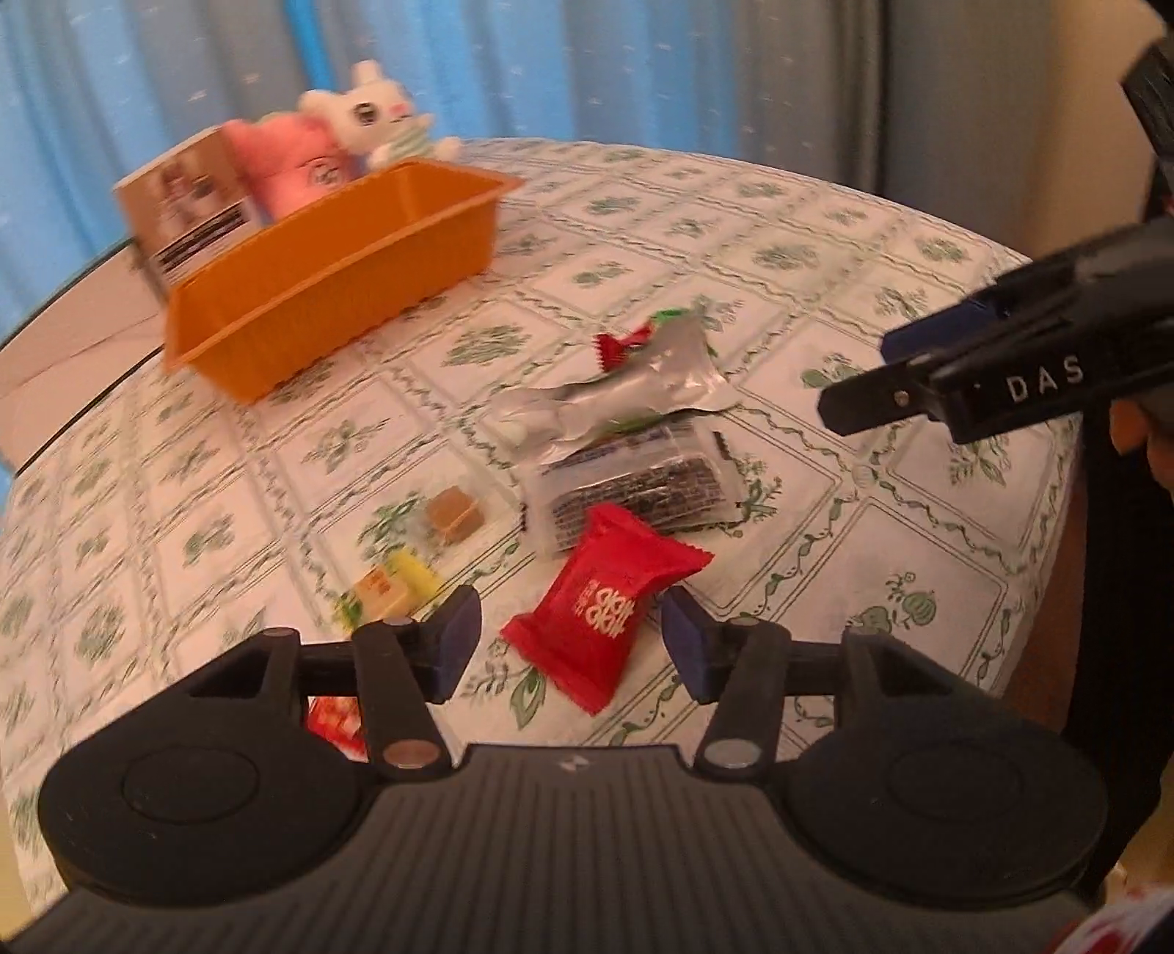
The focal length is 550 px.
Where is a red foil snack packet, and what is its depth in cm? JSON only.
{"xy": [580, 630], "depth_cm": 17.2}
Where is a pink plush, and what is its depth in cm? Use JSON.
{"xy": [291, 160], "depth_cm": 49.0}
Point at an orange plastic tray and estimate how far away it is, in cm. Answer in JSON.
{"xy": [397, 236], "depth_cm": 31.3}
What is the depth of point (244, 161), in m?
0.453
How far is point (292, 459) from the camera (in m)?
0.291
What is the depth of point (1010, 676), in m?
0.144
